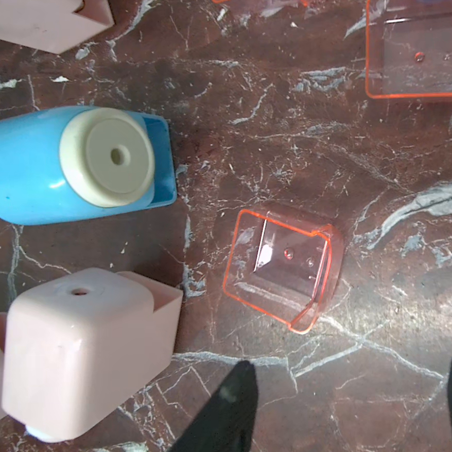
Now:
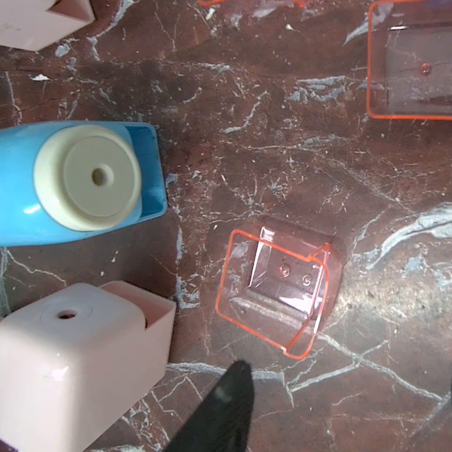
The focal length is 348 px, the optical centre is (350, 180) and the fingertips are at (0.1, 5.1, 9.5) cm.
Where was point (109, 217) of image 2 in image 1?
[126, 194]
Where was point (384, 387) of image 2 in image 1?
[387, 368]
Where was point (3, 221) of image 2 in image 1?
[28, 195]
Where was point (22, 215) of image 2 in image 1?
[46, 190]
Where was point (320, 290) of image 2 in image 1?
[323, 271]
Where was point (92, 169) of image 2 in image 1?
[111, 149]
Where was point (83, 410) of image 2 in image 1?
[94, 381]
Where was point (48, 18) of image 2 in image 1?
[73, 21]
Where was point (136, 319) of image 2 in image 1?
[146, 299]
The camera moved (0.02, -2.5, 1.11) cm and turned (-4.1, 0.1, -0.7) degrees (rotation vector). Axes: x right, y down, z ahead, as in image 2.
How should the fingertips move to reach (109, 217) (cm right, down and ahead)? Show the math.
Same point in image 1: (126, 194)
Lens distortion: small
Without the rotation = (126, 194) rotated by (4.1, -0.1, 0.7) degrees = (125, 166)
Parallax in y = 166 - 217 = -51 px
Pixels from centre = 166 - 180 = -14 px
Depth = (focal length * move down - pixels from centre * move ahead) / parallax = (348 * (-2.5) - (-14) * 1.11) / (-51) = (-870 - (-15.54)) / (-51) = -854.46 / (-51) = 16.8 cm
Right of the camera = (x - centre x) * depth / focal length = (109 - 350) * 16.8 / 348 = -11.6 cm
Down from the camera = (y - centre y) * depth / focal length = (217 - 180) * 16.8 / 348 = 1.8 cm
Offset = (right, down, depth) - fingertips = (-11.6, 1.8, 16.8) - (0.1, 5.1, 9.5) = (-11.7, -3.3, 7.3) cm
Would the fingertips close on that exact spot? no
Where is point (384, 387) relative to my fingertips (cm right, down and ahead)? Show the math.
Same point in image 1: (387, 368)
Lens distortion: small
Without the rotation = (387, 368) rotated by (4.1, -0.1, 0.7) degrees = (383, 337)
Parallax in y = 337 - 387 = -50 px
Pixels from centre = 337 - 180 = 157 px
Depth = (focal length * move down - pixels from centre * move ahead) / parallax = (348 * (-2.5) - 157 * 1.11) / (-50) = (-870 - 174.27) / (-50) = -1044.27 / (-50) = 20.9 cm
Right of the camera ~ 2.1 cm
Down from the camera ~ 11.7 cm
Offset = (right, down, depth) - fingertips = (2.1, 11.7, 20.9) - (0.1, 5.1, 9.5) = (2.0, 6.6, 11.4) cm
Would the fingertips close on that exact spot? no
